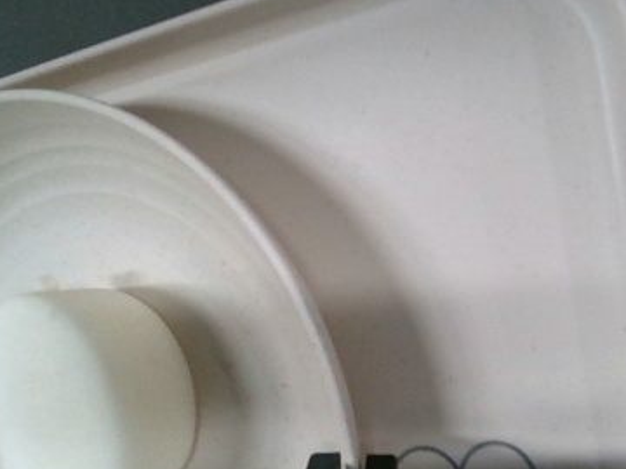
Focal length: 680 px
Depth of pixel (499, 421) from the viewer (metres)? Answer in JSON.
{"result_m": 0.157}

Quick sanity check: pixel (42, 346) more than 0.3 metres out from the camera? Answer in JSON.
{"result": false}

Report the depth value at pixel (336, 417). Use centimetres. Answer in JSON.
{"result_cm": 15.8}

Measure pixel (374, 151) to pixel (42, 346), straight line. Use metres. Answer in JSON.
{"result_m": 0.092}

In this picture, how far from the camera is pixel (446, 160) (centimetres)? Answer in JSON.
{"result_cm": 15.9}

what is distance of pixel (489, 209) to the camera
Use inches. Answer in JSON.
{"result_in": 6.1}

